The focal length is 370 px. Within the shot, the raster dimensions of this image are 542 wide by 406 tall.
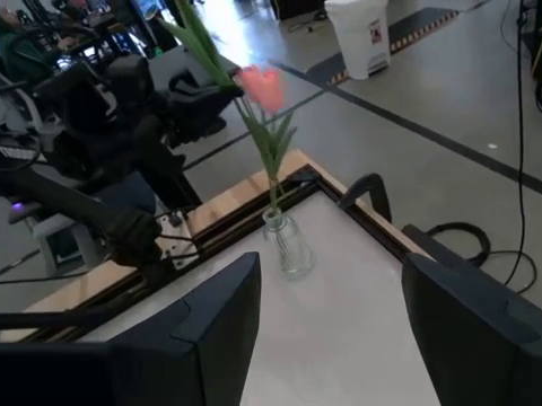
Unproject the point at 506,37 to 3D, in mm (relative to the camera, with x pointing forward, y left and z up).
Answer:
(2550, -1719, 1210)

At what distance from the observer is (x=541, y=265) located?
128.6 centimetres

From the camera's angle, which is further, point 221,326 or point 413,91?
point 413,91

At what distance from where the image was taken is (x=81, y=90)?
0.439 metres

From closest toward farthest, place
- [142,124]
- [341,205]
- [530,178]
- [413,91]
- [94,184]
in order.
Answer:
[142,124] < [94,184] < [341,205] < [530,178] < [413,91]

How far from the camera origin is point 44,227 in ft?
4.521

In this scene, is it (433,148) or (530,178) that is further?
(433,148)

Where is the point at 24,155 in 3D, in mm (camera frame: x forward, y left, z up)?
(567, 360, 70)

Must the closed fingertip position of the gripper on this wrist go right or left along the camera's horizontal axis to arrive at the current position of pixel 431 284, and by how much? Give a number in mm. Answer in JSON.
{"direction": "right", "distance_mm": 19}

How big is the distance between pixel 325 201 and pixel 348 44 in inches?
87.87

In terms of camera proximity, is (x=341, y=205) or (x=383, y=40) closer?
(x=341, y=205)

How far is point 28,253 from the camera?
2613mm

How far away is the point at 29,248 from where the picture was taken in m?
2.646

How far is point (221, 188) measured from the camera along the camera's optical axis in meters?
2.342

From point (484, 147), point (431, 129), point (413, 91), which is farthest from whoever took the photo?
point (413, 91)

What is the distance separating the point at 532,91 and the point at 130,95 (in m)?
2.359

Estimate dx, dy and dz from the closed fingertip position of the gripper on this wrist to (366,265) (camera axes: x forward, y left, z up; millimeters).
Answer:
(488, -138, -84)

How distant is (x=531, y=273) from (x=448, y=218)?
1.322 ft

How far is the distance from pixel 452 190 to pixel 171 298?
1.462 metres

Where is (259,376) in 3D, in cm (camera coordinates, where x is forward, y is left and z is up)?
(52.7, 1.6, -24.7)

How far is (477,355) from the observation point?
67mm

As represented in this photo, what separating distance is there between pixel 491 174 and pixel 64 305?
1766mm

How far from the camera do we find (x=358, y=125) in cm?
237.8

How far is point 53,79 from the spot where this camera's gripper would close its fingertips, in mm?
442

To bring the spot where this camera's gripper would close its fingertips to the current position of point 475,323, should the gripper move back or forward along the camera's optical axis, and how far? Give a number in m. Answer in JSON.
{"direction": "back", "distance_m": 0.041}

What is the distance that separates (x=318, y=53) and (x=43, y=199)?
3277 millimetres

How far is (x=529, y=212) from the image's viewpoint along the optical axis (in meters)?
1.460
